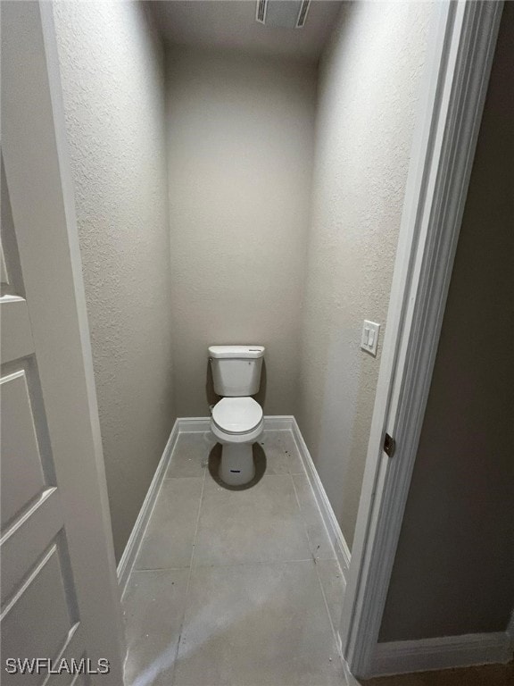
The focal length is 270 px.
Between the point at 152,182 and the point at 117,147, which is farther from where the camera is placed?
the point at 152,182

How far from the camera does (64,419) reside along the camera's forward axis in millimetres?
593

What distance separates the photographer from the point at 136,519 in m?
1.26

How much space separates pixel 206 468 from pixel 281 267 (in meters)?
1.47

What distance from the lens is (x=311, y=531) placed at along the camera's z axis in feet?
4.47

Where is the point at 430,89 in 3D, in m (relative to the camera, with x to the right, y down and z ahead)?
(0.34, -0.49, 0.52)

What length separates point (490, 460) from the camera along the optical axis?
2.36 feet

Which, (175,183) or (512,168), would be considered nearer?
(512,168)

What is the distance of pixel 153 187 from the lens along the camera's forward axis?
1.42 metres

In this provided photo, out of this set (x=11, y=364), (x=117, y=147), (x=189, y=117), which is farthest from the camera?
(x=189, y=117)

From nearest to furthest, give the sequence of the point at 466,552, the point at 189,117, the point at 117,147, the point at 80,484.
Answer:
the point at 80,484 → the point at 466,552 → the point at 117,147 → the point at 189,117

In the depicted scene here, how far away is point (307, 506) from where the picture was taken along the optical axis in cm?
151

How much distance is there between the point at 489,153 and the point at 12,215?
901mm

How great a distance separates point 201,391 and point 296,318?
0.93 metres

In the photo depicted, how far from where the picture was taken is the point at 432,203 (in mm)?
537

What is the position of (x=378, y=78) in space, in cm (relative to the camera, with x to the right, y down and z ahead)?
(42, -92, 93)

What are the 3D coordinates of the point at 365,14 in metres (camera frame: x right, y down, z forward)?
(0.42, -1.26, 1.03)

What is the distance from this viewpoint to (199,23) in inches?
55.0

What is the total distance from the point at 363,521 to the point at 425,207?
0.84 metres

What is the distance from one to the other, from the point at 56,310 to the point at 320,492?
4.90 feet

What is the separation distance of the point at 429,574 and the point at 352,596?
24 cm

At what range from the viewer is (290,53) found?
1.57 metres

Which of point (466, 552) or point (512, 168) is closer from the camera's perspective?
point (512, 168)
